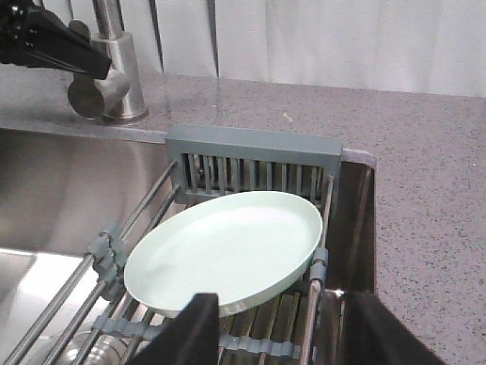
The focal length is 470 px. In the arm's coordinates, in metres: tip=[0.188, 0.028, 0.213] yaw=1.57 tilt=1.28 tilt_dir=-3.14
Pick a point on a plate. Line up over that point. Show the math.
Plate: pixel (241, 246)
Going straight down, the gripper lands: below the image
Offset right in the image ≈ -0.043 m
Offset up in the image ≈ 0.254 m
Image right, in the arm's axes = (cos(yaw), sin(yaw)) = (cos(1.57), sin(1.57)) = (0.001, 1.000)
Image up, in the arm's axes = (-sin(yaw), cos(yaw)) = (-1.000, 0.001)
Move = offset right × image right + offset up × image up = -0.043 × (0.001, 1.000) + 0.254 × (-1.000, 0.001) = (-0.254, -0.043) m
New position = tip + move = (0.188, 0.028) + (-0.254, -0.043) = (-0.066, -0.015) m
Distance to move = √((-0.254)² + (-0.043)²) = 0.258 m
Already lined up (within 0.02 m)? 0.258 ≥ 0.02, so no
